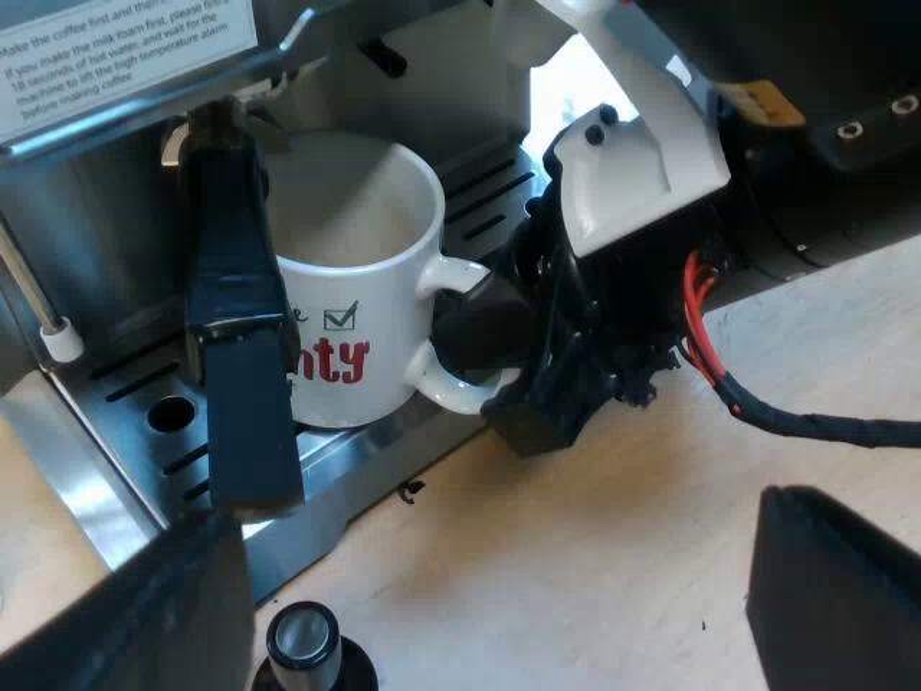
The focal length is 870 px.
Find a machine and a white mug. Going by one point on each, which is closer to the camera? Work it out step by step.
Machine: at (763, 169), depth ≈ 22.0 cm
White mug: at (356, 202), depth ≈ 35.4 cm
Compare the depths: 22.0 < 35.4
Closer to the camera: machine
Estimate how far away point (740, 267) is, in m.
0.237
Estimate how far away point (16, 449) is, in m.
0.419
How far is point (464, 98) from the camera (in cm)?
46.3
